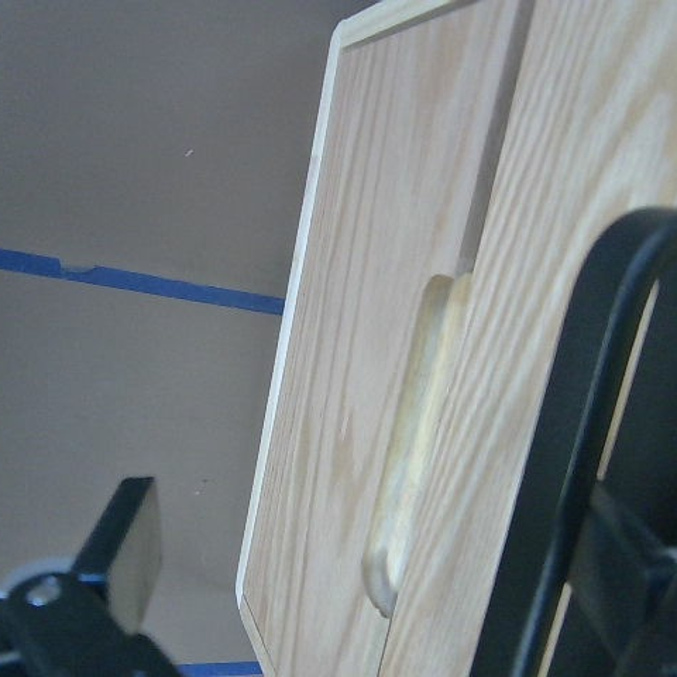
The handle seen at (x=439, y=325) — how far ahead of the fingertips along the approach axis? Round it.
7 centimetres in the pointing direction.

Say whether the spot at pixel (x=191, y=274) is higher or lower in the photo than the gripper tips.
The spot at pixel (x=191, y=274) is higher in the photo.

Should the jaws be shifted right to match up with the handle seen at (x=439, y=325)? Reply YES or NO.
YES

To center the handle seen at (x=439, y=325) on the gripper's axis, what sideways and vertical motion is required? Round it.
The gripper should go 3 centimetres to the right and 3 centimetres up.

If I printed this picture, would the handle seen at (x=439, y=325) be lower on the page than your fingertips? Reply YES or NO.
NO.

